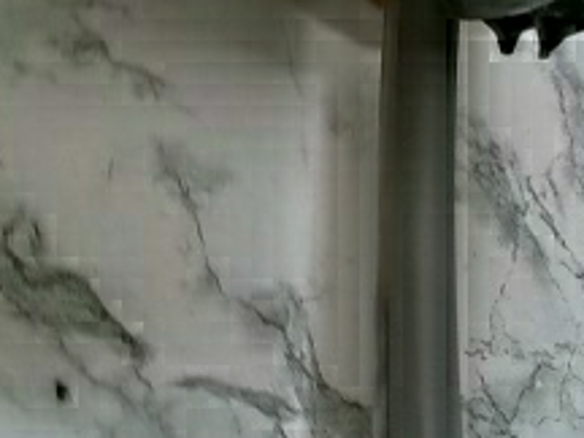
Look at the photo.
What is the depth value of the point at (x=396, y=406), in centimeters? 16.7 centimetres
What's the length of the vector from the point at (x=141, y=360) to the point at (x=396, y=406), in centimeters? 5.3 centimetres
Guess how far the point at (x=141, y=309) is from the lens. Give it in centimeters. 17.8 centimetres
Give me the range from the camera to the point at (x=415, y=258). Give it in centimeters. 16.9 centimetres
